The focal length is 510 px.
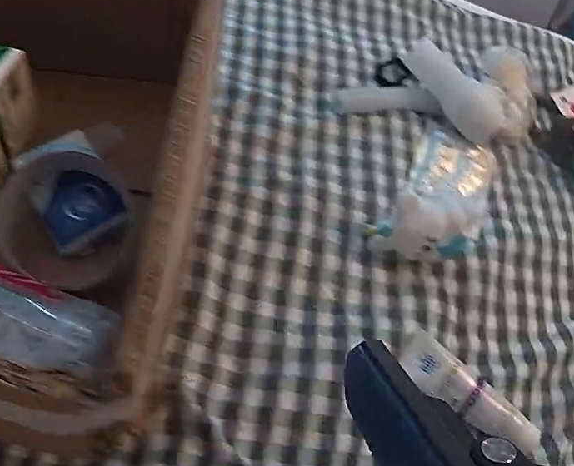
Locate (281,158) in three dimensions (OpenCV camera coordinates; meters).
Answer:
(-0.004, -0.055, 0.379)

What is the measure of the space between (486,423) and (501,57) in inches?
12.38

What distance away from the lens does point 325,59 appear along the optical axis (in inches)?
17.20

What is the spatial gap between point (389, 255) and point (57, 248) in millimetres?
218

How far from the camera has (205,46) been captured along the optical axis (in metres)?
0.214

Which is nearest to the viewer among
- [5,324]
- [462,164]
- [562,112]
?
[5,324]

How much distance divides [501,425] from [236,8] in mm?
413

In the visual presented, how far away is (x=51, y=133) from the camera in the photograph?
33.5cm

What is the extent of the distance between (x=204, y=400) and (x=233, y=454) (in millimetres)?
35

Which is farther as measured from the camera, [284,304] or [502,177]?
[502,177]

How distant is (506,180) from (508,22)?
0.714 ft

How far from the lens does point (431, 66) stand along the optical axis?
1.341 ft

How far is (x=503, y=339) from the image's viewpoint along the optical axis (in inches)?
13.37

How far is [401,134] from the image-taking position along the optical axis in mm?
416

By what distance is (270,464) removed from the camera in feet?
0.850

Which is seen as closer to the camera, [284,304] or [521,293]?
[284,304]

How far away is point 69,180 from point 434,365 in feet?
0.840

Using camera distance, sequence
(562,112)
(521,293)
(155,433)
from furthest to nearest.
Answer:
1. (562,112)
2. (521,293)
3. (155,433)

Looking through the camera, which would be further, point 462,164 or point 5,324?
point 462,164

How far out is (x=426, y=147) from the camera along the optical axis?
1.351ft

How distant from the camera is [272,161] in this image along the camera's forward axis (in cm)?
37.5

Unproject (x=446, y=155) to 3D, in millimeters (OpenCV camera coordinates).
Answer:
(134, -61, 410)

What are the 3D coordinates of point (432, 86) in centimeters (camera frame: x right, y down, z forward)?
(12.9, -12.1, 41.6)
